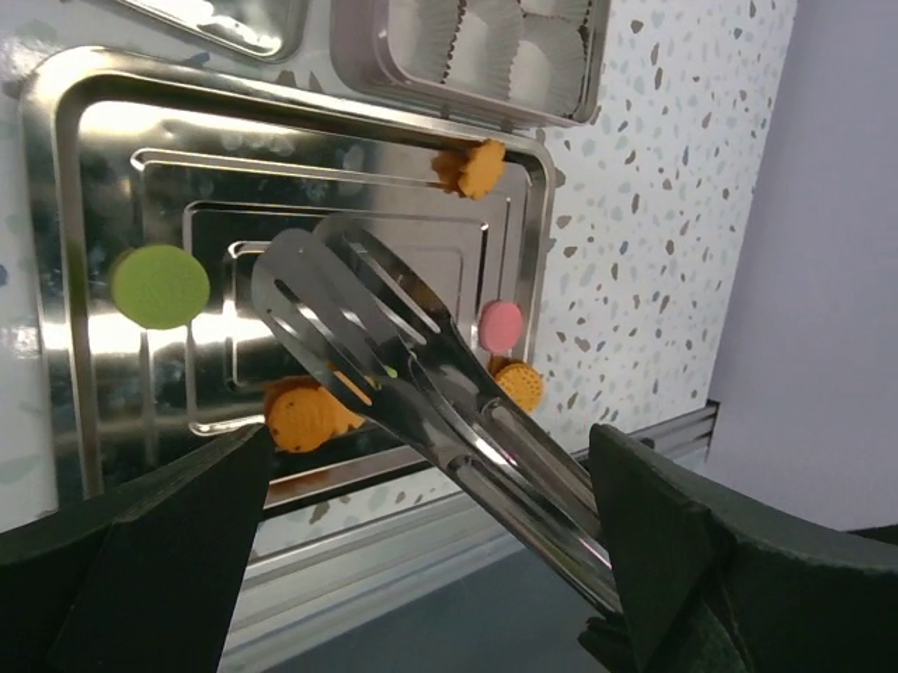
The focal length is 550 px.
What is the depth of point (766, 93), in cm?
69.1
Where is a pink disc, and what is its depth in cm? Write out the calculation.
Pixel: (500, 328)
Endpoints: (500, 300), (500, 352)
Size in the image = 352 - 300 = 52 px
True size ≈ 4.4 cm
Distance = focal length × true size / size in the image = 550 × 4.4 / 52 = 46.5 cm
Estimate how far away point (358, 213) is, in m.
0.35
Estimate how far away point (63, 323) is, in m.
0.25
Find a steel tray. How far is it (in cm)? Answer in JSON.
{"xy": [148, 150], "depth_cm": 26.2}
